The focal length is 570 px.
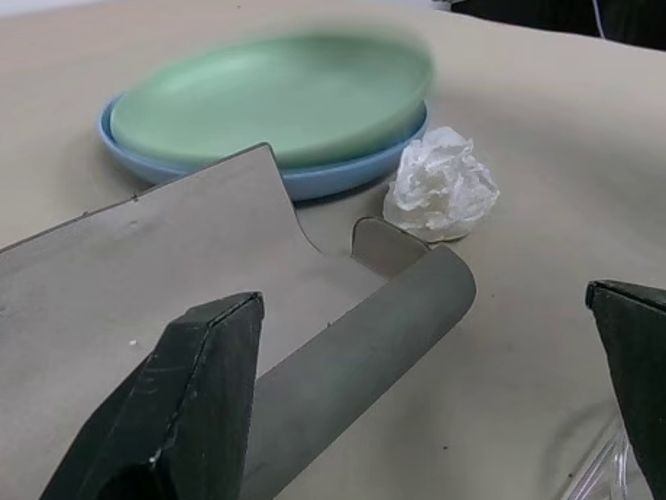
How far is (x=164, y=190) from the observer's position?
214 mm

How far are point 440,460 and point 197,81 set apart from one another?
327mm

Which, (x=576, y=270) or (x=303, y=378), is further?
(x=576, y=270)

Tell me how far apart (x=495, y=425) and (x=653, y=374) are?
0.102 metres

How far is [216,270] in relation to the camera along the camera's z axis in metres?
0.225

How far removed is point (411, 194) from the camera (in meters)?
0.263

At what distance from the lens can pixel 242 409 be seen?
0.298ft

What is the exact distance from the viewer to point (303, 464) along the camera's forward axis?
16.0 centimetres

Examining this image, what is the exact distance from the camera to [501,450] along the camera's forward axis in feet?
0.547

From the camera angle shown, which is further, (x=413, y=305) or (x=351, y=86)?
(x=351, y=86)

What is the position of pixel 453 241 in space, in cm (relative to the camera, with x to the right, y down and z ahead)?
(5.4, -0.4, 25.4)

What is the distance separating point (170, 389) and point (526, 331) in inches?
6.57

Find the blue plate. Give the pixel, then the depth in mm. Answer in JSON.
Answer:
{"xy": [339, 173], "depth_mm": 277}

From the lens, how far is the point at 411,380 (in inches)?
7.44

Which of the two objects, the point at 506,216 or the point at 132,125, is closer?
the point at 506,216

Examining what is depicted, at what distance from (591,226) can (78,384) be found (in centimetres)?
22.4

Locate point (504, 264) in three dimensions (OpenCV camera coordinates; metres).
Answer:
(0.073, 0.006, 0.240)

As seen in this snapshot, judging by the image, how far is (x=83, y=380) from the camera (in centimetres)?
18.4
